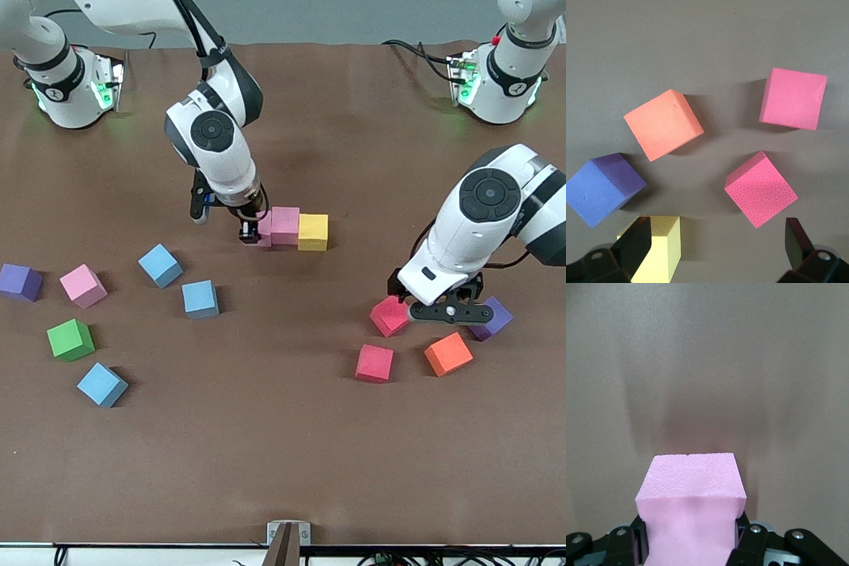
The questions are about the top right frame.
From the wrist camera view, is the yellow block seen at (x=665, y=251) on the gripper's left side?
yes
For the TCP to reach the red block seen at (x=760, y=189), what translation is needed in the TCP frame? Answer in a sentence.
Measured from the fingertips in the gripper frame, the red block seen at (x=760, y=189) lies 42 millimetres right, 3 millimetres up and 93 millimetres forward.
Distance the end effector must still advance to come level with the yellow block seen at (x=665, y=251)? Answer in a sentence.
The along-axis distance from the fingertips to the yellow block seen at (x=665, y=251) works out to 98 millimetres.
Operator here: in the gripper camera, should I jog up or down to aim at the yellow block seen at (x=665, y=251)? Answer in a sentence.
For pointing at the yellow block seen at (x=665, y=251), the required shift in the wrist image is down.
